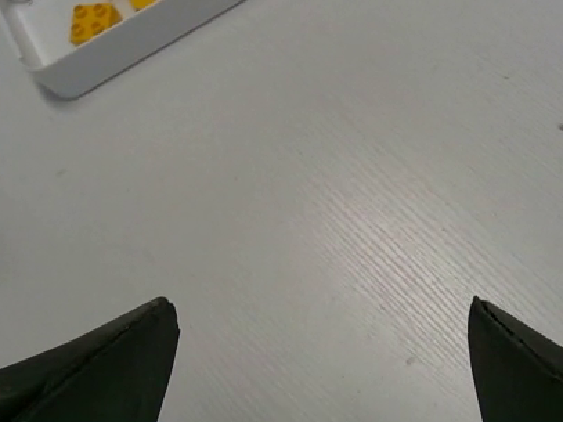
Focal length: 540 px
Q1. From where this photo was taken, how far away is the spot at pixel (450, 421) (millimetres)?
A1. Approx. 325 millimetres

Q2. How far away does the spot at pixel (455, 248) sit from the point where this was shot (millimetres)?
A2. Approx. 359 millimetres

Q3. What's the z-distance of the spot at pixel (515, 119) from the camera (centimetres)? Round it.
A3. Approx. 38 centimetres

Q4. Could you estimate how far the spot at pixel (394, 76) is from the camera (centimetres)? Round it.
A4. Approx. 41 centimetres

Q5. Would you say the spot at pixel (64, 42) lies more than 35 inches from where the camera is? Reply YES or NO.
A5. NO

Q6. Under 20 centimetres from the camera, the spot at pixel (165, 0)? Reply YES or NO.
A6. NO

